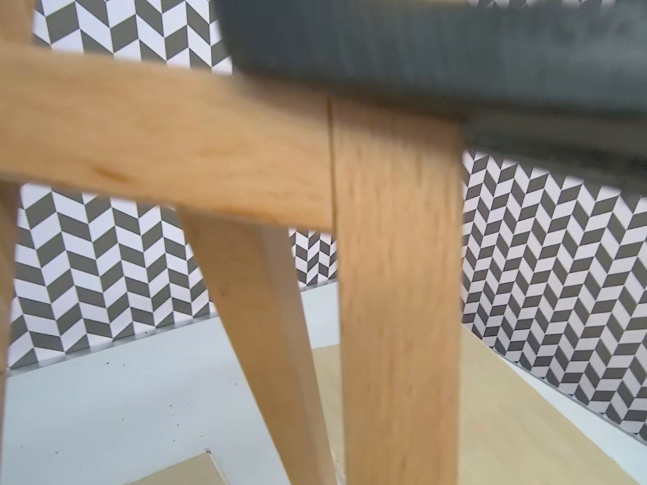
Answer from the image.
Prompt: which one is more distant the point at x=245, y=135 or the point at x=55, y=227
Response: The point at x=55, y=227 lies farther out.

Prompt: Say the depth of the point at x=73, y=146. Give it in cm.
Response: The camera is 6.9 centimetres from the point at x=73, y=146.

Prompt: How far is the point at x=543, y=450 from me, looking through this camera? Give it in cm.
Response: Close to 38.6 centimetres.

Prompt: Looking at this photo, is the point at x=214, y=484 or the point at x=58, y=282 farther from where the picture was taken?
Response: The point at x=58, y=282 is further.

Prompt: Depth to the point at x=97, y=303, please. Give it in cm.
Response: Maybe 53.5 centimetres.

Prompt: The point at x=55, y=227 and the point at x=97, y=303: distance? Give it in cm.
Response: Close to 9.7 centimetres.

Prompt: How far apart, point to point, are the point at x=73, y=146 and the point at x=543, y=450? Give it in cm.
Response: Around 47.1 centimetres.

